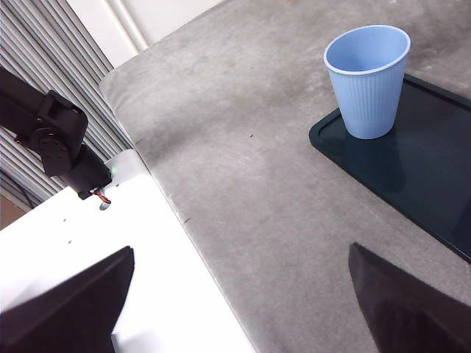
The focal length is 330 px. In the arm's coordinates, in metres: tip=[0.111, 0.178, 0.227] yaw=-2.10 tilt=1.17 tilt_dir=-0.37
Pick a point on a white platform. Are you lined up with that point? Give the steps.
White platform: at (175, 312)
Spot straight below the gripper: below the picture
Gap right in the picture: about -0.154 m
Gap up in the picture: about 0.078 m
Picture right, in the arm's axes = (cos(yaw), sin(yaw)) = (cos(-2.10), sin(-2.10)) = (-0.505, -0.863)
Picture up, in the arm's axes = (-sin(yaw), cos(yaw)) = (0.863, -0.505)
Move = gap right * picture right + gap up * picture up = -0.154 * (-0.505, -0.863) + 0.078 * (0.863, -0.505) = (0.145, 0.094) m
New position = tip + move = (0.111, 0.178) + (0.145, 0.094) = (0.256, 0.272) m
Distance to move = sqrt(0.145^2 + 0.094^2) = 0.173 m
Lined up (within 0.02 m)? 0.173 >= 0.02, so no
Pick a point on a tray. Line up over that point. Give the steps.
Tray: at (416, 167)
Spot straight below the gripper: below the picture
Gap right in the picture: about 0.124 m
Gap up in the picture: about 0.193 m
Picture right, in the arm's axes = (cos(yaw), sin(yaw)) = (cos(-2.10), sin(-2.10)) = (-0.505, -0.863)
Picture up, in the arm's axes = (-sin(yaw), cos(yaw)) = (0.863, -0.505)
Move = gap right * picture right + gap up * picture up = 0.124 * (-0.505, -0.863) + 0.193 * (0.863, -0.505) = (0.104, -0.204) m
New position = tip + move = (0.111, 0.178) + (0.104, -0.204) = (0.215, -0.026) m
Distance to move = sqrt(0.104^2 + (-0.204)^2) = 0.229 m
Already lined up (within 0.02 m)? 0.229 >= 0.02, so no
